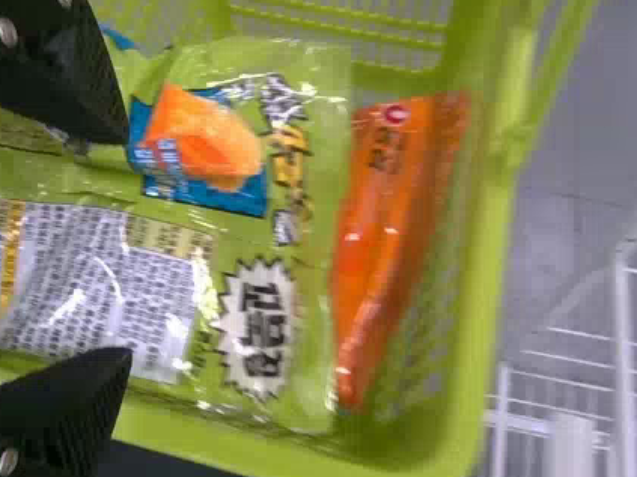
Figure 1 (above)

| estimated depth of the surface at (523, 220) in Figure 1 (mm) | 1251 |
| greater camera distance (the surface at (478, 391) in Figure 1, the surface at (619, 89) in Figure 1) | surface at (619, 89) in Figure 1 |
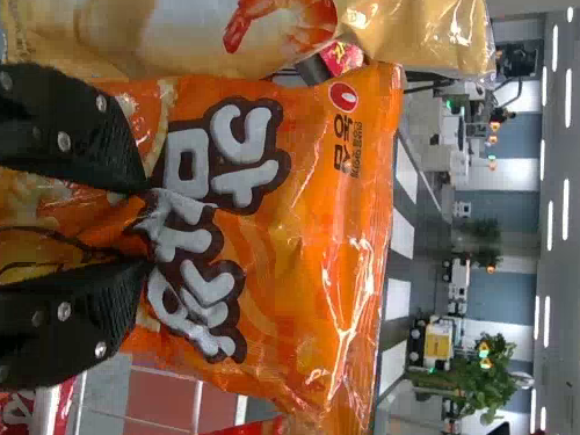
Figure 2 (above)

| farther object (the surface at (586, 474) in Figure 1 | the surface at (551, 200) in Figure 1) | surface at (551, 200) in Figure 1 |
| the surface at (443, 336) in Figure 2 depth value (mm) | 6276 |
